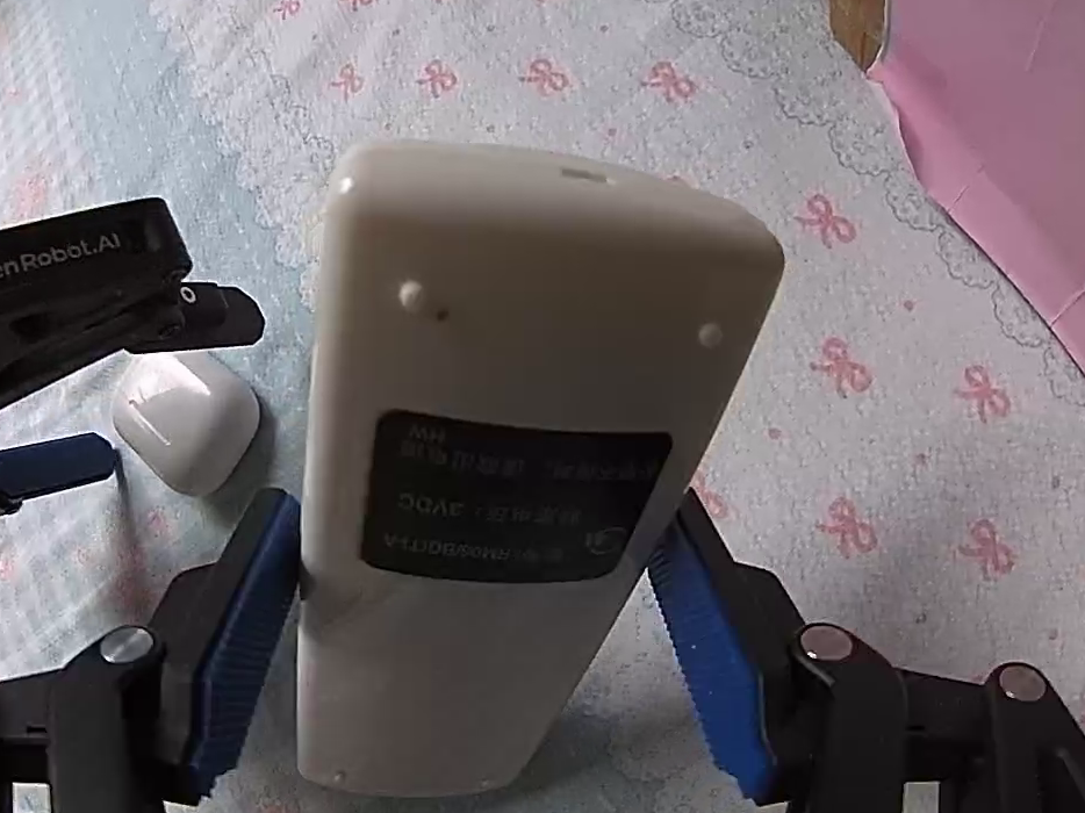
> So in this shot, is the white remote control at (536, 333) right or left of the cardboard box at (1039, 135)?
left
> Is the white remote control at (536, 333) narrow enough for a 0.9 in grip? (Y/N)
N.
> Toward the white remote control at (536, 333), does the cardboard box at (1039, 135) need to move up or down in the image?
down
